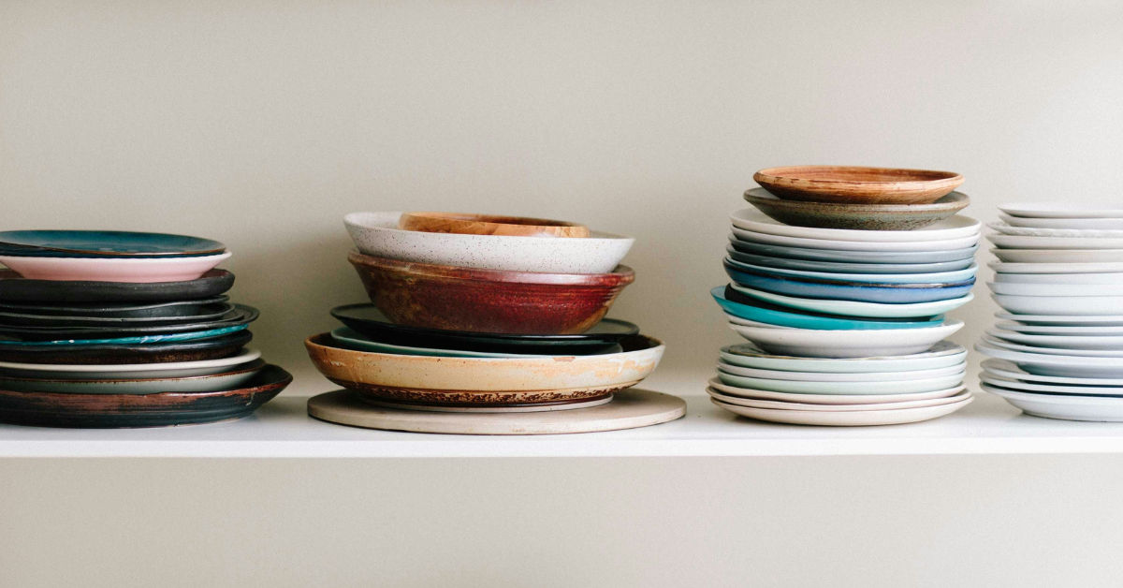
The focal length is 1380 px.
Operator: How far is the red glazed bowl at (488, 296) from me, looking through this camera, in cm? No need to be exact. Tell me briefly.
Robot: 108 centimetres or so.
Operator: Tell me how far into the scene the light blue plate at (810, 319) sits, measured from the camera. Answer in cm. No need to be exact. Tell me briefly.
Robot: Maybe 110 centimetres.
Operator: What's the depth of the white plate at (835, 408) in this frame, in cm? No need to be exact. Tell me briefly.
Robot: Around 110 centimetres.
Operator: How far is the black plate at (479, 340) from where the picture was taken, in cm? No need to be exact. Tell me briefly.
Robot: Roughly 107 centimetres from the viewpoint.
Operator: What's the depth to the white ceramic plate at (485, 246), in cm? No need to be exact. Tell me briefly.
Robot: Somewhere near 108 centimetres.
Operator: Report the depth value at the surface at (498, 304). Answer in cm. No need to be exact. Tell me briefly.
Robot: Estimated at 108 centimetres.
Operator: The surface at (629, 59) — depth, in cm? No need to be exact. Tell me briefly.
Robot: Roughly 127 centimetres from the viewpoint.
